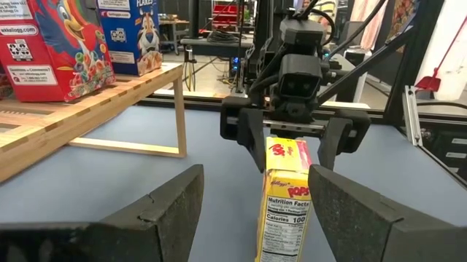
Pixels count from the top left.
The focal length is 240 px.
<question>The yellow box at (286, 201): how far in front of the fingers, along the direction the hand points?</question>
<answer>approx. 6.9 centimeters</answer>
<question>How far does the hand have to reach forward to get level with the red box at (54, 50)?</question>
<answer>approx. 8.7 centimeters</answer>
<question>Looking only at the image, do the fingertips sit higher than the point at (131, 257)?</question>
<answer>yep</answer>
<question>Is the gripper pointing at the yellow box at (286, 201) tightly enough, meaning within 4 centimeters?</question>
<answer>nope</answer>
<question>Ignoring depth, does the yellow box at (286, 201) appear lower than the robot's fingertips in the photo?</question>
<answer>yep</answer>
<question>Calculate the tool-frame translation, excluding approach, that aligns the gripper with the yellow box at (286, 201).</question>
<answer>right: 3.2 centimeters / down: 6.5 centimeters</answer>
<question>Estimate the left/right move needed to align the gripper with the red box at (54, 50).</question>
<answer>left: 14.5 centimeters</answer>
